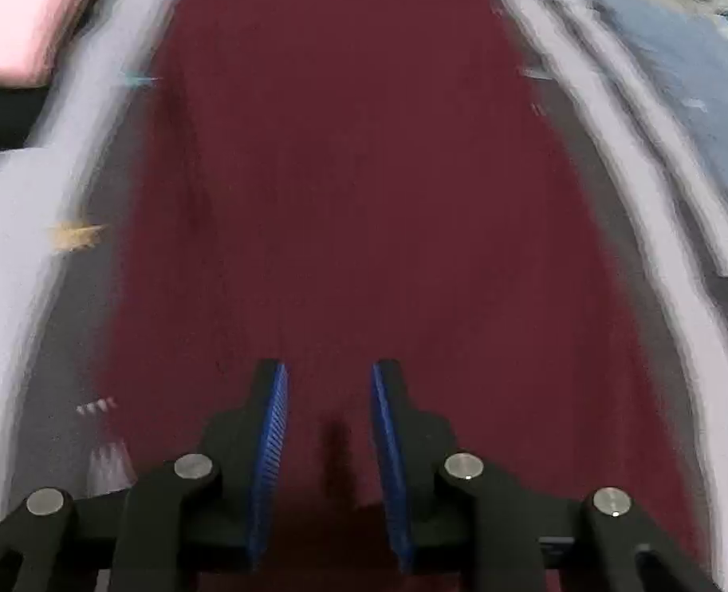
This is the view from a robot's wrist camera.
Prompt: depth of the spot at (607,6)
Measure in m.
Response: 0.522 m

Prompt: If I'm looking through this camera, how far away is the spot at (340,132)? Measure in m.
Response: 0.227 m

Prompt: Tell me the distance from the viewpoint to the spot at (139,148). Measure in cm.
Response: 20.2 cm

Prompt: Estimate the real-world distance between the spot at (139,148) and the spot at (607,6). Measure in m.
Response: 0.634 m

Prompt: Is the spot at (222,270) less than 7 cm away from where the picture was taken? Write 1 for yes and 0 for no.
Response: 0

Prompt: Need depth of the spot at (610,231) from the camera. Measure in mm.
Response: 265 mm

